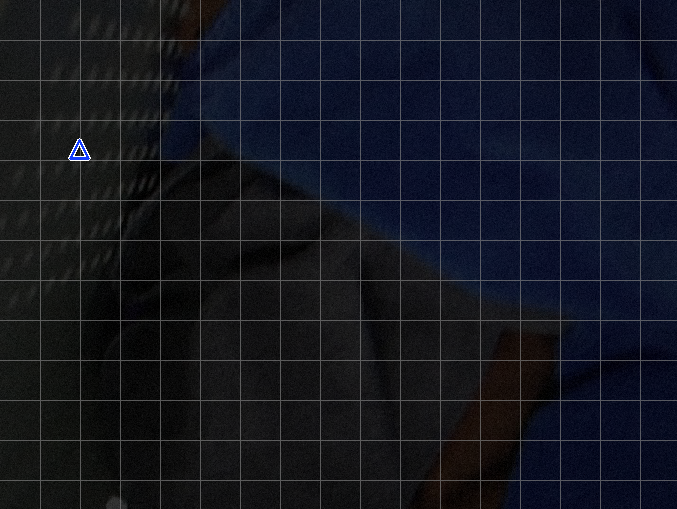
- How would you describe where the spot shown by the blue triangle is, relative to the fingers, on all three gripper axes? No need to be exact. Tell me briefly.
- Shift 54 millimetres left, 6 millimetres up and 96 millimetres forward.
